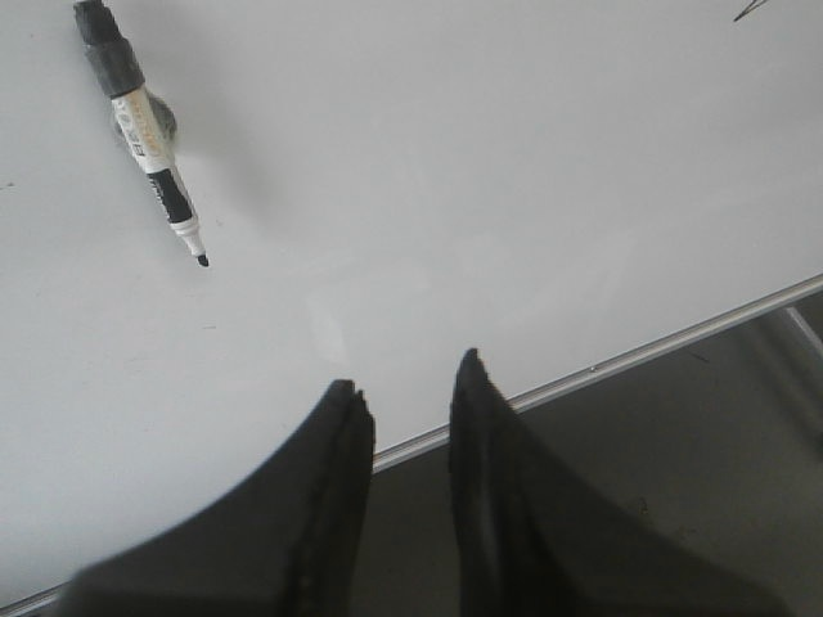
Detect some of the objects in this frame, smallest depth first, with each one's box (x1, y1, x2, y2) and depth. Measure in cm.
- black and white marker: [75, 0, 208, 266]; 29.0 cm
- small gray round object: [111, 91, 177, 145]; 31.9 cm

